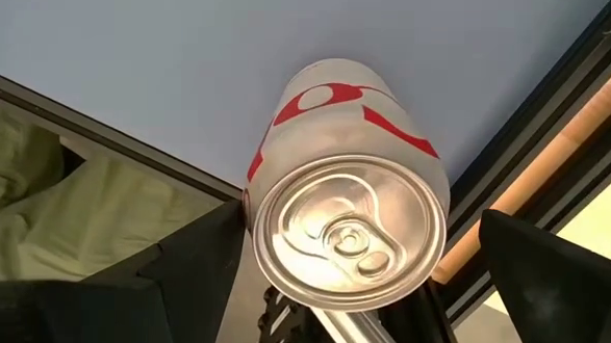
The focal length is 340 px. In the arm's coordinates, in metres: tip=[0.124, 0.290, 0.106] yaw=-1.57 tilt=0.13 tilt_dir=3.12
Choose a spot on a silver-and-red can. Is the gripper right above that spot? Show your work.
Silver-and-red can: at (347, 206)
Where the gripper would land: (367, 223)
Gap right in the image ≈ -0.007 m
Gap up in the image ≈ 0.013 m
Image right, in the arm's axes = (cos(yaw), sin(yaw)) = (cos(-1.57), sin(-1.57)) = (0.001, -1.000)
Image up, in the arm's axes = (-sin(yaw), cos(yaw)) = (1.000, 0.001)
Move = gap right × image right + gap up × image up = -0.007 × (0.001, -1.000) + 0.013 × (1.000, 0.001) = (0.013, 0.007) m
New position = tip + move = (0.124, 0.290) + (0.013, 0.007) = (0.137, 0.297) m
Length of the move = √(0.013² + 0.007²) = 0.015 m
Lined up (within 0.02 m)? 0.015 < 0.02, so yes
